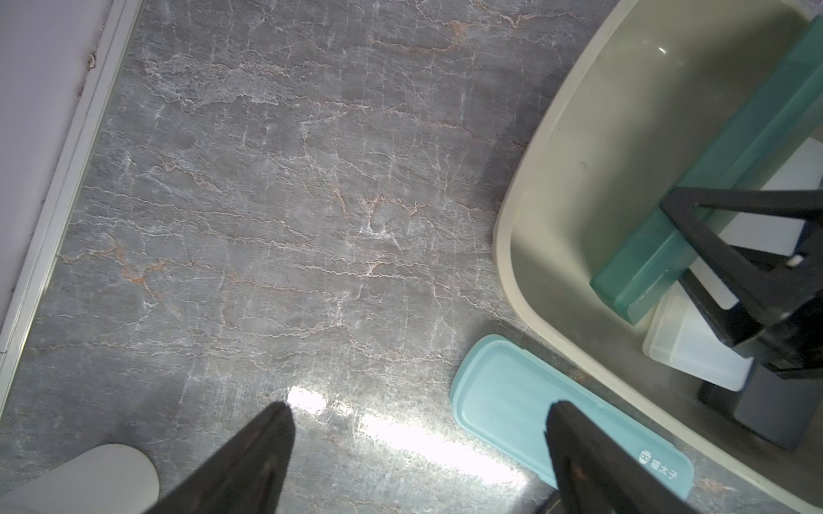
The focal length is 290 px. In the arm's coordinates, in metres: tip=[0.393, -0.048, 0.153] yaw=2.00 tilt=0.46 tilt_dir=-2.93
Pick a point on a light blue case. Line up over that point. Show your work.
Light blue case: at (507, 388)
Where the gripper would land: (396, 315)
Gap right in the picture ≈ 0.087 m
Gap up in the picture ≈ -0.053 m
Picture right, in the arm's axes = (cos(yaw), sin(yaw)) = (cos(2.00), sin(2.00)) = (-0.416, 0.909)
Picture up, in the arm's axes = (-sin(yaw), cos(yaw)) = (-0.909, -0.416)
Move = gap right × picture right + gap up × picture up = 0.087 × (-0.416, 0.909) + (-0.053) × (-0.909, -0.416) = (0.012, 0.101) m
Goal = tip + move = (0.393, -0.048) + (0.012, 0.101) = (0.405, 0.053) m
Length of the move = √(0.012² + 0.101²) = 0.102 m
Lined up to begin with (within 0.02 m)? 0.102 ≥ 0.02, so no
